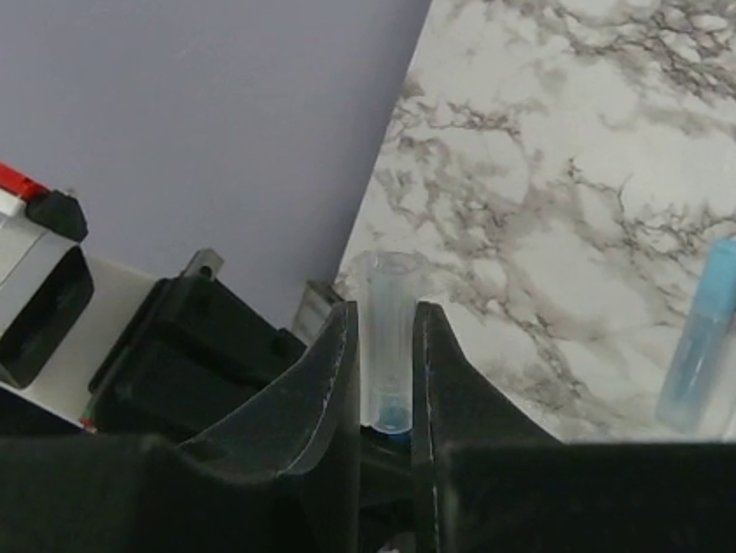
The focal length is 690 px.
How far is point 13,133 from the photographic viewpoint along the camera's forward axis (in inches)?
22.68

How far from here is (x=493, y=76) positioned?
58.2 centimetres

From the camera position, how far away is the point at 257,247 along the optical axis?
737mm

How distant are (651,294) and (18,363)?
0.364 metres

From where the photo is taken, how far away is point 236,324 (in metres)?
0.257

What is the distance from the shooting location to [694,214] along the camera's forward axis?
1.368 ft

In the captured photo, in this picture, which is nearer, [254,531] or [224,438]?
[254,531]

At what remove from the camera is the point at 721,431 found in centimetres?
38.7

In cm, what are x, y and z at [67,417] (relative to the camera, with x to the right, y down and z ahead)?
(-10.1, 4.7, 24.2)

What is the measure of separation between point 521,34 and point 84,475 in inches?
22.94

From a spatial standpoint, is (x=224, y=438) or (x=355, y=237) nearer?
(x=224, y=438)

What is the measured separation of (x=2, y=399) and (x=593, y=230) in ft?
1.218

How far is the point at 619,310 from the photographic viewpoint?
0.455 meters

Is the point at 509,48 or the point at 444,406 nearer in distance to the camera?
the point at 444,406

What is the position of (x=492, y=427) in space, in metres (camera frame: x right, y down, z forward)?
(0.015, 0.018, 0.081)

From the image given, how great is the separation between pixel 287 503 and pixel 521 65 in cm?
55.7

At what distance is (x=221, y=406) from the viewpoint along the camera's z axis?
24.7 centimetres

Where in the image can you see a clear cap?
(385, 331)
